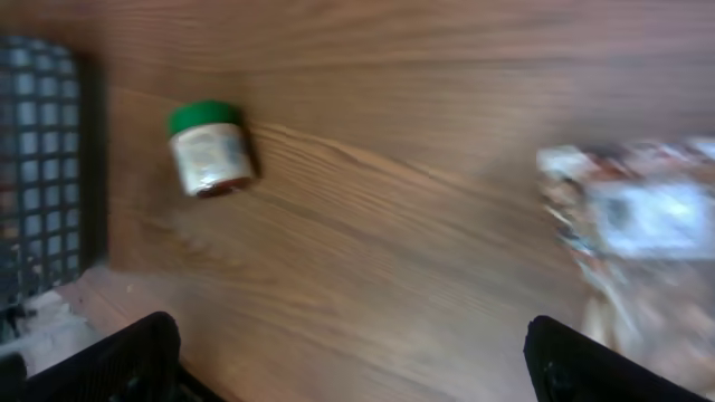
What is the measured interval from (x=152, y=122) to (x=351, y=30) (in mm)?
311

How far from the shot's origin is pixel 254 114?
38.4cm

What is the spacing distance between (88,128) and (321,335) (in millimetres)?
438

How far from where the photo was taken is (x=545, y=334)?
0.280 feet

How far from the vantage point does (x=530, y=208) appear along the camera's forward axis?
0.262 m

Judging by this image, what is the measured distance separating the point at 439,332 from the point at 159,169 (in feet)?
1.331

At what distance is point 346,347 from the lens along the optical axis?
36.2 cm

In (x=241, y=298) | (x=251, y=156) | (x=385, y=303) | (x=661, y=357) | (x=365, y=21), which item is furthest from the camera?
(x=241, y=298)

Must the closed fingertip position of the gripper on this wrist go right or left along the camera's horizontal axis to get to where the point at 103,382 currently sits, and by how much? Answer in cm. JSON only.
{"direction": "left", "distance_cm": 4.8}

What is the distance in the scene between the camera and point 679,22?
0.688ft

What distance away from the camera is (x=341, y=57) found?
1.063 feet

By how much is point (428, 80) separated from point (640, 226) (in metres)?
0.172

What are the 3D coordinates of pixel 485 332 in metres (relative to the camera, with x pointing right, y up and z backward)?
(0.105, -0.107, -0.290)

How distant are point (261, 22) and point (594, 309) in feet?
1.251

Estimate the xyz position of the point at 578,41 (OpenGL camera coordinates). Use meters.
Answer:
(0.147, 0.103, -0.235)

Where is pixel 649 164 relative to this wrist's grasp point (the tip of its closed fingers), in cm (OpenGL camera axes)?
(17.0, 5.5, -11.2)

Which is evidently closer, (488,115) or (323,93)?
(488,115)

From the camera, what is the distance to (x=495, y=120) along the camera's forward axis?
0.872 feet

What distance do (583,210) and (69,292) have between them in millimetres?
827

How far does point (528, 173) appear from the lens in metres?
0.259

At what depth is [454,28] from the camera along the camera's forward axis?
10.72 inches

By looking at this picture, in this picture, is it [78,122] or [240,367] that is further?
[78,122]

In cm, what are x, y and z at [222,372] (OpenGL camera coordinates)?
(-17.2, -22.6, -47.0)

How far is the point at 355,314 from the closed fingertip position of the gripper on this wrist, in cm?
26.8

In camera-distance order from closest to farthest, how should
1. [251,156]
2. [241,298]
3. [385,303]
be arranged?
[385,303] → [251,156] → [241,298]

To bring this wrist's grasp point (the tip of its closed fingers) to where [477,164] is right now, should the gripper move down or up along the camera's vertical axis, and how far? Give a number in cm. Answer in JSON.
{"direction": "up", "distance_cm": 6.1}
